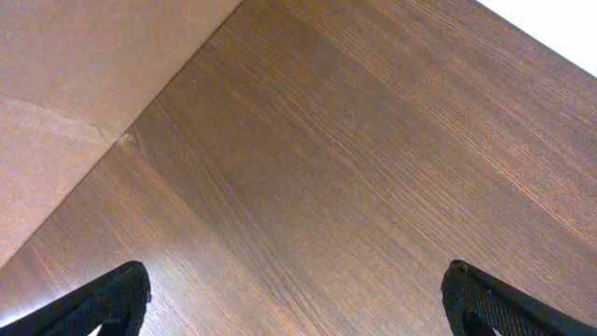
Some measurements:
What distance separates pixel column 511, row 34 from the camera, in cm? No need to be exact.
35 cm.
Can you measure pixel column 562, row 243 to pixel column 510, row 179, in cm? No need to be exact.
8 cm.
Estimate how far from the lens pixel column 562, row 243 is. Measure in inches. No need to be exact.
12 in.
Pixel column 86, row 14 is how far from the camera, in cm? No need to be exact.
28 cm.
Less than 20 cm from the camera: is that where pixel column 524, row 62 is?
No.
